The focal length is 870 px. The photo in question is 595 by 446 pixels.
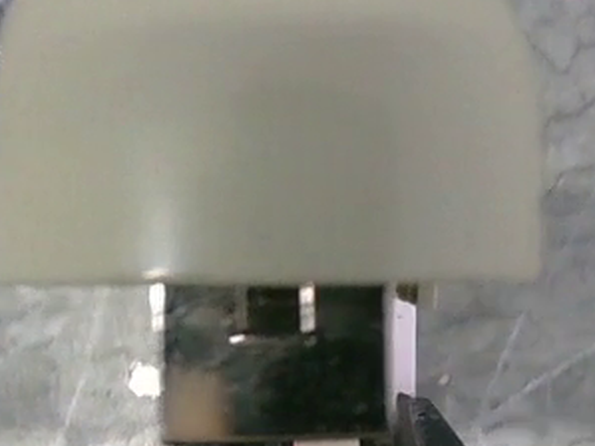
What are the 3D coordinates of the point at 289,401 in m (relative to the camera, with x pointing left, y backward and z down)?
(0.001, -0.113, 0.024)

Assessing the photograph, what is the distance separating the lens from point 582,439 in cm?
16.4

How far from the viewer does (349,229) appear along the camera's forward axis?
3.83 inches

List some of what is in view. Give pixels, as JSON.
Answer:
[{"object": "pale off-white bar", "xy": [265, 118]}]

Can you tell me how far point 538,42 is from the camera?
0.483ft

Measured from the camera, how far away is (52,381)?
16.5 centimetres

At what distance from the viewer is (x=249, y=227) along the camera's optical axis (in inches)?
3.79

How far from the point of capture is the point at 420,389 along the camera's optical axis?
16.3cm

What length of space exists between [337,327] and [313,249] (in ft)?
0.07

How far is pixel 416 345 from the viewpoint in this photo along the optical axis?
0.16m

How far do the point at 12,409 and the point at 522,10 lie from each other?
11.8 centimetres

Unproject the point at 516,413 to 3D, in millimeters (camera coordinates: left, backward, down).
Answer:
(-43, -163, 37)

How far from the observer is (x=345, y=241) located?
0.318 feet
